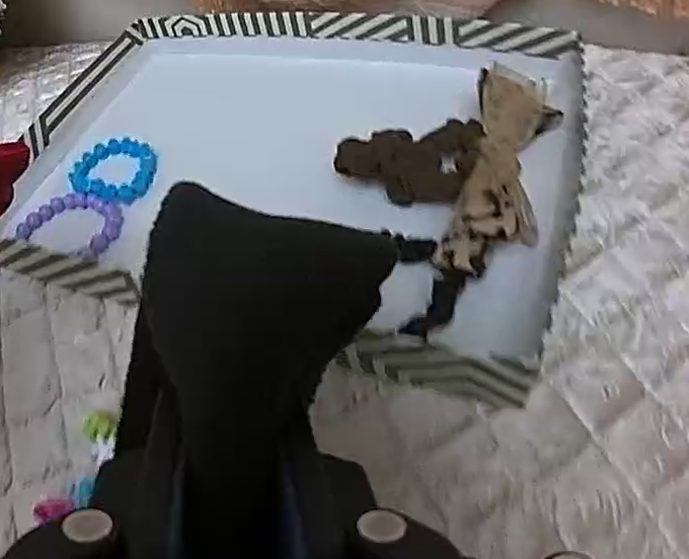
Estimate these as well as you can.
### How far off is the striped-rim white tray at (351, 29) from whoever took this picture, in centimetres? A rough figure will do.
The depth is 39 cm.

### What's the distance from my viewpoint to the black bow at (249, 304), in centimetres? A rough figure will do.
The black bow at (249, 304) sits about 12 cm away.

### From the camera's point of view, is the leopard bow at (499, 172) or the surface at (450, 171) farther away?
The surface at (450, 171) is further.

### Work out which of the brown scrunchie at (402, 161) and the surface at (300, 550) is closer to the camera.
The surface at (300, 550) is closer to the camera.

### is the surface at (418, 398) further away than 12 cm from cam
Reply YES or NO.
YES

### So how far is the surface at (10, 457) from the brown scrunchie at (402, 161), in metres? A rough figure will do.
roughly 0.24 m

